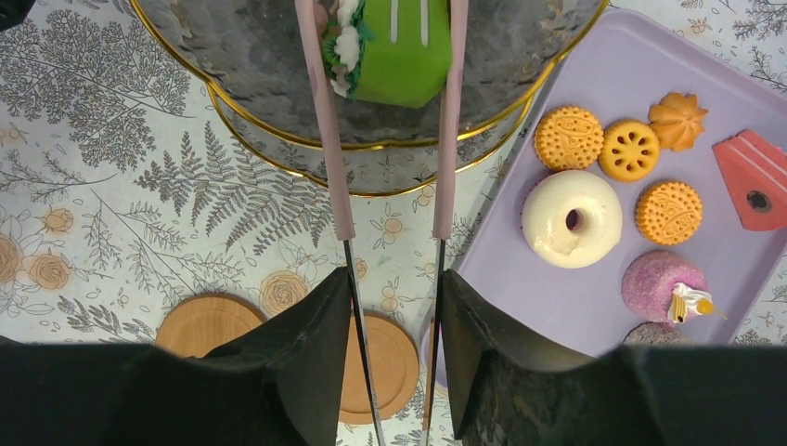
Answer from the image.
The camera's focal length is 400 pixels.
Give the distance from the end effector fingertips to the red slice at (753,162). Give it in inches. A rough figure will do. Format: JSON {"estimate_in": 12}
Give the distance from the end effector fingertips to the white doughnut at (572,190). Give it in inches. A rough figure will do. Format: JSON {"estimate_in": 7}
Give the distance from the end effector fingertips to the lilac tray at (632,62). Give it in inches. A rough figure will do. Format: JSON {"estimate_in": 11}
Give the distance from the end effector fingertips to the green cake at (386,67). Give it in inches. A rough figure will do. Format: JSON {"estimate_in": 3}
